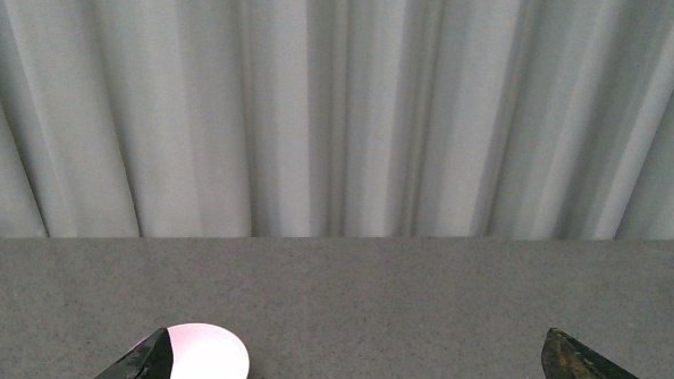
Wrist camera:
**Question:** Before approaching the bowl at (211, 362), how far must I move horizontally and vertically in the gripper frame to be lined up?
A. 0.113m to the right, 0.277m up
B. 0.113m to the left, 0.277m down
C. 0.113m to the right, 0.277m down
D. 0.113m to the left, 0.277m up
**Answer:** B

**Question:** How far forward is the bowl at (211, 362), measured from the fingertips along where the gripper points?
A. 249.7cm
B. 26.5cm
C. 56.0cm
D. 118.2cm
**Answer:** B

